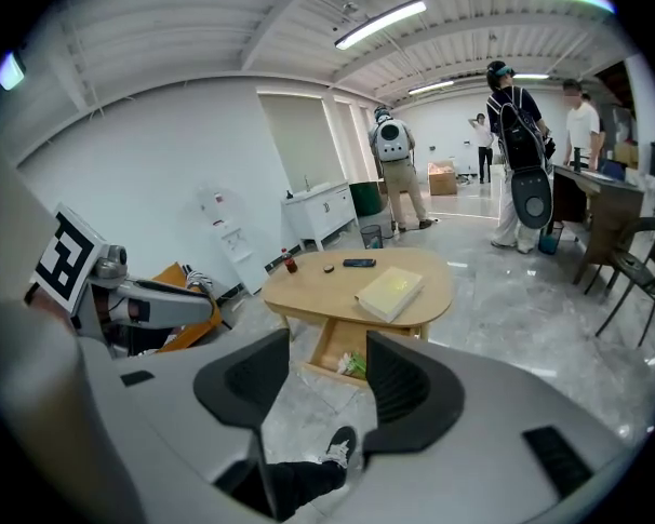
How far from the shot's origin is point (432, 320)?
0.461m

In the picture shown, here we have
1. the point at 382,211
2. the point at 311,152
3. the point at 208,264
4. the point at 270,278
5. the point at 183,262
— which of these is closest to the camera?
the point at 270,278

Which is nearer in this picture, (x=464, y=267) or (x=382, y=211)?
(x=464, y=267)

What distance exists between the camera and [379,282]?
61.6 centimetres

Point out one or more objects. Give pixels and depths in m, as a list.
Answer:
- open drawer (330, 348): 0.620 m

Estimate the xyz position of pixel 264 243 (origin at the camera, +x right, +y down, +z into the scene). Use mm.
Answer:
(-852, -243, 2107)

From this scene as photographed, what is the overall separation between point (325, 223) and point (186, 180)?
176.6 centimetres

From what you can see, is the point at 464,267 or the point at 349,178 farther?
the point at 349,178

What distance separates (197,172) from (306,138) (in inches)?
75.22

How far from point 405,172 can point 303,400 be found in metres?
2.212

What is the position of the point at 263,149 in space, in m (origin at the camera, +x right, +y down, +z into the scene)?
(-0.871, -1.502, 1.833)

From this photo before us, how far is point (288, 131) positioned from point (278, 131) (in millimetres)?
195

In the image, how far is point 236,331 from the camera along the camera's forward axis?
133.5 cm

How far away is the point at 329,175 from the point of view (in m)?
2.924

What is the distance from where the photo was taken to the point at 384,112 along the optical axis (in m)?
1.382

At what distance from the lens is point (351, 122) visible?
3149mm

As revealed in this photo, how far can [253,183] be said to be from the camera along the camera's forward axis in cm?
184.8

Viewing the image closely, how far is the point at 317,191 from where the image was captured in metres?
1.973
